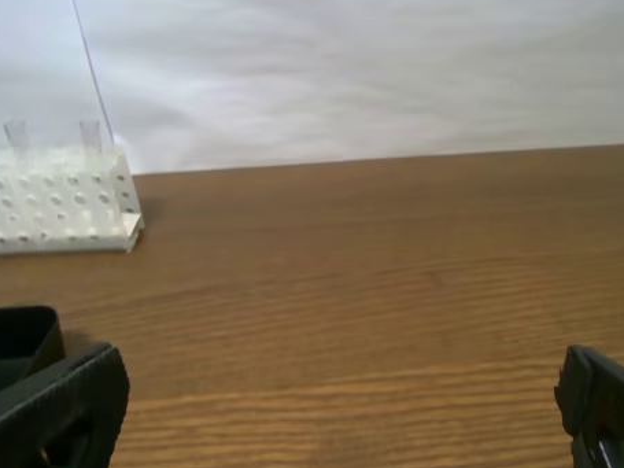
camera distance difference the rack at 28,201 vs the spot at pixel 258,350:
9.5 centimetres
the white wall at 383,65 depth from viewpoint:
57.2 centimetres
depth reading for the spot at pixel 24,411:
7.5 centimetres
